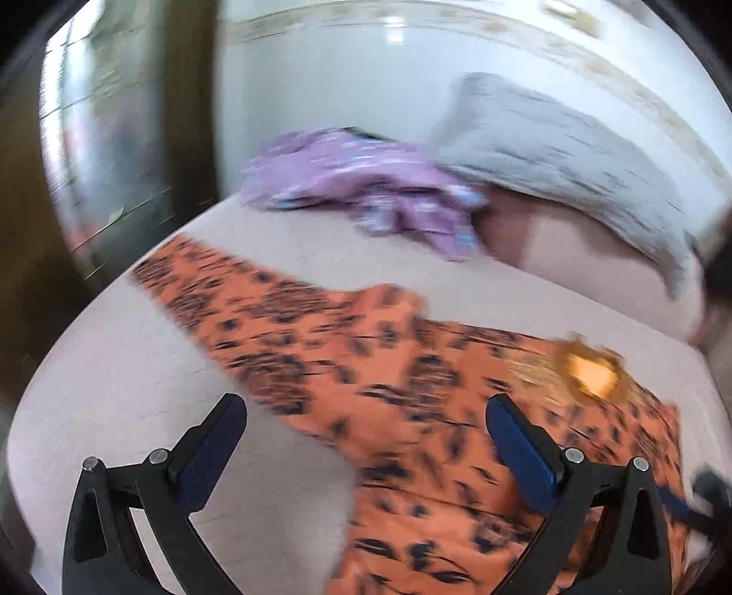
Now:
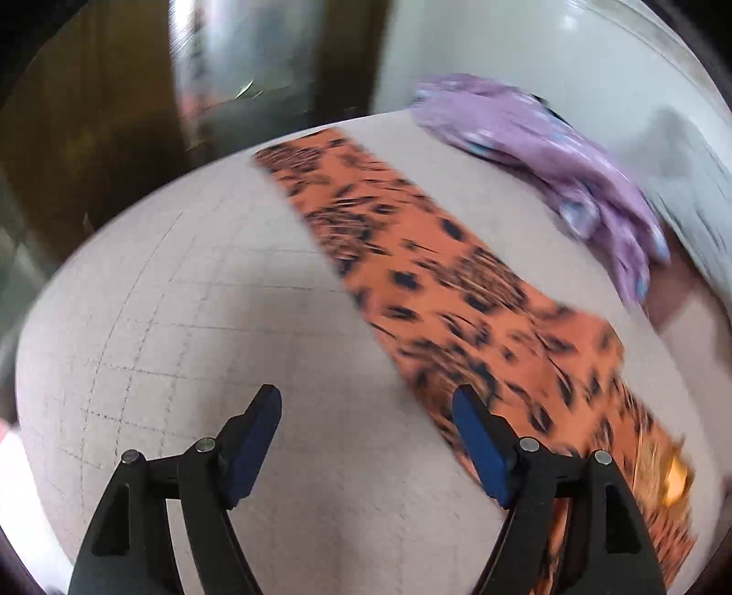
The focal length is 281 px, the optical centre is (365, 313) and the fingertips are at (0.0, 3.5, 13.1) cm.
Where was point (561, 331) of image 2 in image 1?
[355, 309]
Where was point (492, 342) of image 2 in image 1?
[297, 339]
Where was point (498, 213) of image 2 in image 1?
[309, 248]
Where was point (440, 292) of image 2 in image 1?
[253, 322]
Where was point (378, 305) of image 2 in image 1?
[212, 345]
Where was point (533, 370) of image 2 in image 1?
[335, 345]
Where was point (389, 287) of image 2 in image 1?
[218, 332]
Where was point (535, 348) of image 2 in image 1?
[337, 330]
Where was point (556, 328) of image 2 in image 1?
[352, 309]
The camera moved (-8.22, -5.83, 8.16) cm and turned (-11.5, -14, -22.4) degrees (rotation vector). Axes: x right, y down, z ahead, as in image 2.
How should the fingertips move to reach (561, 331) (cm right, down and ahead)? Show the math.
Match in image 1: (355, 309)
Lens distortion: too large to triangulate
Depth by eye ≈ 17.7 cm
Right of the camera ≈ 14.9 cm
Down from the camera ≈ 1.4 cm
Offset = (right, down, depth) − fingertips = (14.9, 1.4, 17.7) − (0.0, 3.5, 13.1) = (14.9, -2.1, 4.6) cm
Between the fingers? no
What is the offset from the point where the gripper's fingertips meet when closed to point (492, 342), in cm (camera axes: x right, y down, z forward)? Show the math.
Match in image 1: (297, 339)
Lens distortion: too large to triangulate
Depth by eye ≈ 17.6 cm
Right of the camera ≈ 8.6 cm
Down from the camera ≈ 1.9 cm
Offset = (right, down, depth) − fingertips = (8.6, 1.9, 17.6) − (0.0, 3.5, 13.1) = (8.6, -1.6, 4.5) cm
Between the fingers? no
